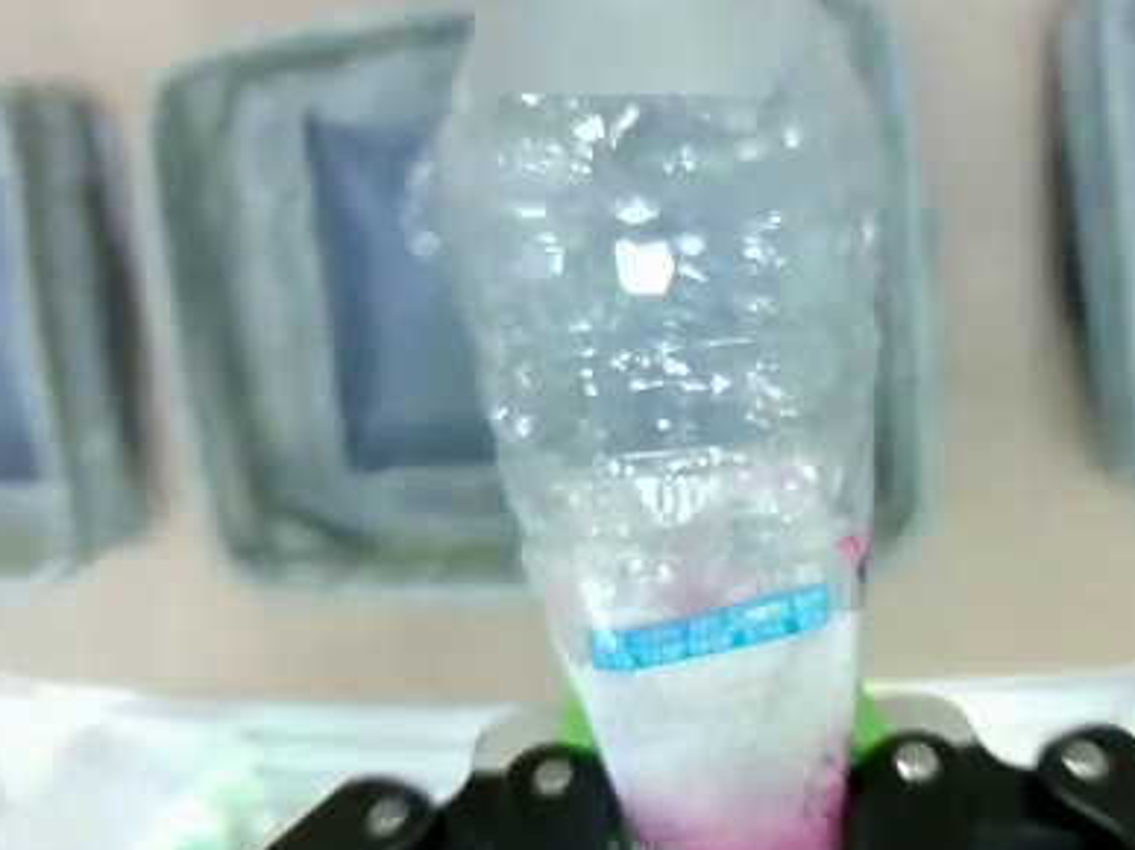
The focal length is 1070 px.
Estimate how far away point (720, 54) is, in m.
0.102
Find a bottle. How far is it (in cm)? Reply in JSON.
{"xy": [658, 171], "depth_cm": 10.1}
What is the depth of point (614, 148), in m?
0.101
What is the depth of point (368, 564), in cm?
43.2
